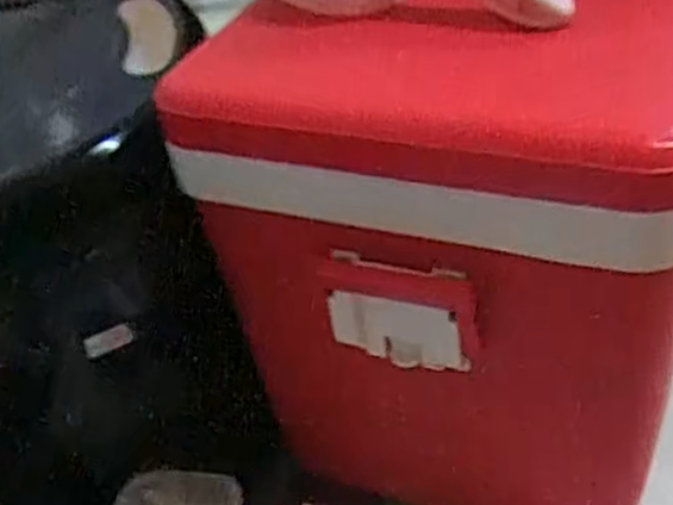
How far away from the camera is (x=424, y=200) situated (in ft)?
1.442

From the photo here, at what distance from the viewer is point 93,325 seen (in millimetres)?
598

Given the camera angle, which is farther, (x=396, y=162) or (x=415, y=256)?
(x=415, y=256)

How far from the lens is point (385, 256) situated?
0.478m

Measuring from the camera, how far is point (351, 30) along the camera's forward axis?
532mm

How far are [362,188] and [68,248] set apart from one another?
0.751 ft

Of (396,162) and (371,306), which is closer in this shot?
(396,162)

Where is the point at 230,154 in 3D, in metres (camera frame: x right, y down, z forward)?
(-0.059, -0.055, 0.480)

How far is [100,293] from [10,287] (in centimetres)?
6.0

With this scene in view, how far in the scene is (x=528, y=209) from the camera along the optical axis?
41.5 centimetres

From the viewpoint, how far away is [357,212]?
0.465m

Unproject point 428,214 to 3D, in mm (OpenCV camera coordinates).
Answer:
(49, -20, 447)

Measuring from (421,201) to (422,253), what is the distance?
0.037 metres

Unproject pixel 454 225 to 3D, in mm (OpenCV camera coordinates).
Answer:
(63, -14, 444)

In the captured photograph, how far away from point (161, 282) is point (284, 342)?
0.299ft

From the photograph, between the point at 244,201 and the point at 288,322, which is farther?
the point at 288,322

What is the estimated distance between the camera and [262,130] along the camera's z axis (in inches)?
17.90

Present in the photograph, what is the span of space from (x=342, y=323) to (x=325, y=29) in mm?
184

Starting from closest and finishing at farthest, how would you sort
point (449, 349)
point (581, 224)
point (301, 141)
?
point (581, 224)
point (301, 141)
point (449, 349)

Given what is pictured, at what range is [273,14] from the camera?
1.749 ft

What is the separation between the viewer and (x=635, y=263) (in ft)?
1.362

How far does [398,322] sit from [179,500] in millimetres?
257

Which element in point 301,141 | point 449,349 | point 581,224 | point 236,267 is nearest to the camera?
point 581,224
